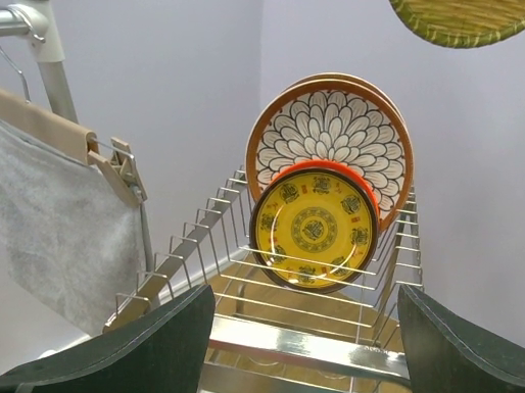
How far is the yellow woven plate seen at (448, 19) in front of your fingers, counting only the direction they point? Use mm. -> about 303 millimetres
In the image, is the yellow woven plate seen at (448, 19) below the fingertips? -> no
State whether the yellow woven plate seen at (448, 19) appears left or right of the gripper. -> right
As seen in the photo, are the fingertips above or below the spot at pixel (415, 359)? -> above
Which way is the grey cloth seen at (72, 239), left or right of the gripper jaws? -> left
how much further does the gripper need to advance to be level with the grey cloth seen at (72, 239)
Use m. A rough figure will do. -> about 0.19 metres
